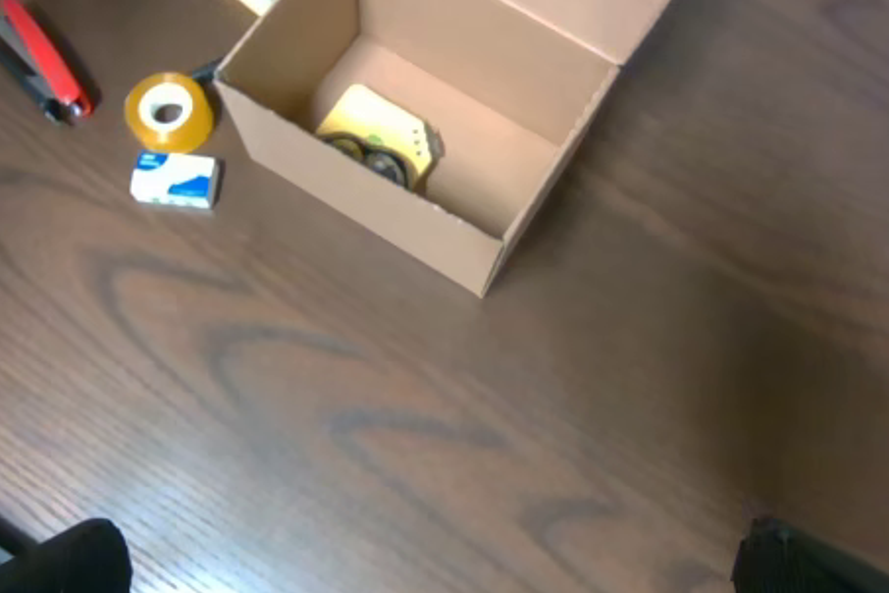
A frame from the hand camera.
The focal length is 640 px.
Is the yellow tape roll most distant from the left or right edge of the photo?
Right
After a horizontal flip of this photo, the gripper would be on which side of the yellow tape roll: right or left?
Left
